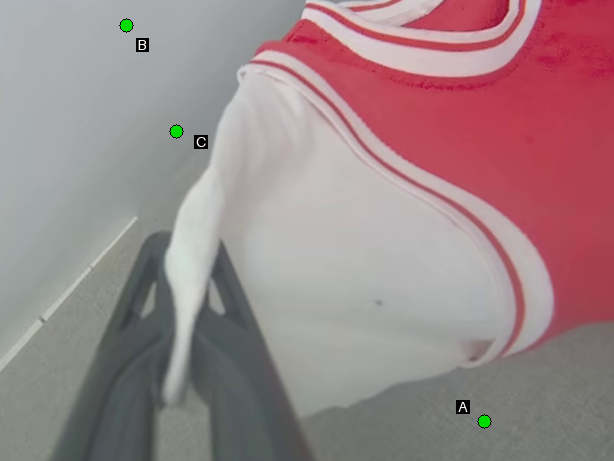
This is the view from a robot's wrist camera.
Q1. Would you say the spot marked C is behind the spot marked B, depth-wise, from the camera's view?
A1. yes

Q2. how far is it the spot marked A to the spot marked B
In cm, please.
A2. Going straight from the spot marked A to the spot marked B covers 44.2 centimetres.

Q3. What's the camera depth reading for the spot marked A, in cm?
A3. The depth of the spot marked A is 30.0 centimetres.

